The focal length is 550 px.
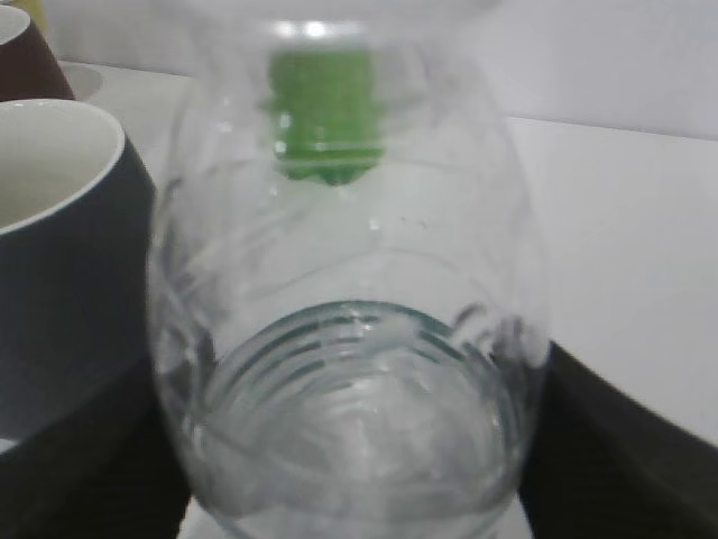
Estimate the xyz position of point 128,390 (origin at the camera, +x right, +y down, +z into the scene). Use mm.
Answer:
(-37, 23, 89)

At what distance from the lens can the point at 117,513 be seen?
0.076 m

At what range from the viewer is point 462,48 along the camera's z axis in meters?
0.334

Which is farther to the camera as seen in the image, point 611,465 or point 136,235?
point 136,235

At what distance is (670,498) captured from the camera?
61 mm

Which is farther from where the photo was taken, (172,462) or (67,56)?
(67,56)

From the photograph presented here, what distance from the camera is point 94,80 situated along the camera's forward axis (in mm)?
396

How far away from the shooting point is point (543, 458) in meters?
0.096

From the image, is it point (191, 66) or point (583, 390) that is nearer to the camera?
point (583, 390)

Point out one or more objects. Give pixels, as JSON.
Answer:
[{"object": "bottle", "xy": [349, 282]}]

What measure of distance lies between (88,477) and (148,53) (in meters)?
0.399

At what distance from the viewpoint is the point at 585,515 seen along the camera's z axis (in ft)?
0.262

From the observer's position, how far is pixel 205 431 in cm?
11.4

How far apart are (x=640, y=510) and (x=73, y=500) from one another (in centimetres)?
6.6

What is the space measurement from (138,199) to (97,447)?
0.094 meters

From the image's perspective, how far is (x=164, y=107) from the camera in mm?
363

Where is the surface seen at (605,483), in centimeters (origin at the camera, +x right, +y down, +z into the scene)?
(3.2, 3.1, 7.3)

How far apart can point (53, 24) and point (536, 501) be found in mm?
463
